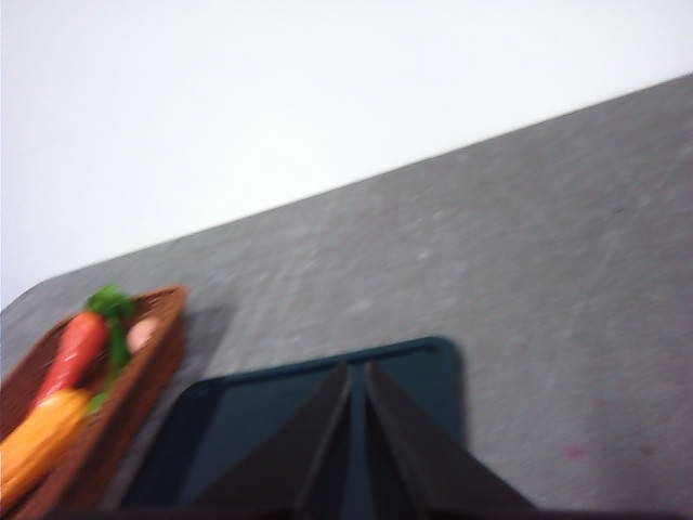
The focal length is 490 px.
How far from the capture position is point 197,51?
0.686 meters

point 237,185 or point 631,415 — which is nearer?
point 631,415

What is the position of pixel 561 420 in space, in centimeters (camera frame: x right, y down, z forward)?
(12.4, 9.8, 29.6)

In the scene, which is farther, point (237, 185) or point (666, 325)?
point (237, 185)

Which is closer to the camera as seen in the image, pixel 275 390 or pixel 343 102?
pixel 275 390

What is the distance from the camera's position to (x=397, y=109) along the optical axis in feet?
2.286

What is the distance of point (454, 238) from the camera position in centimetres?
51.7

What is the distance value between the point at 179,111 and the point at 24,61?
0.790 ft

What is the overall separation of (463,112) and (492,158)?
0.089 meters

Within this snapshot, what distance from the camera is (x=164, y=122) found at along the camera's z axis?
2.484ft

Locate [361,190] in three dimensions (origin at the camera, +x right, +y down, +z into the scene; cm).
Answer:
(0.9, -10.4, 73.8)

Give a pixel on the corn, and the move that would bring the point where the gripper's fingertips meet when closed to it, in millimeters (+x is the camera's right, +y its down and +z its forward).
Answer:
(38,439), offset (-264, 121, 283)

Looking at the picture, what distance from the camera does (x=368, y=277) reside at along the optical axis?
20.40 inches

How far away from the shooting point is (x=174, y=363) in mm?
505

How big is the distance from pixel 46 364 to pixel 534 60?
695 millimetres

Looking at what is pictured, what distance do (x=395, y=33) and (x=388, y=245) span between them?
0.952 feet

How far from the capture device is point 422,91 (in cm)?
67.8

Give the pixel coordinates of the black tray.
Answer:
(271, 423)

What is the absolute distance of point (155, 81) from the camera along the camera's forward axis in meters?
0.721
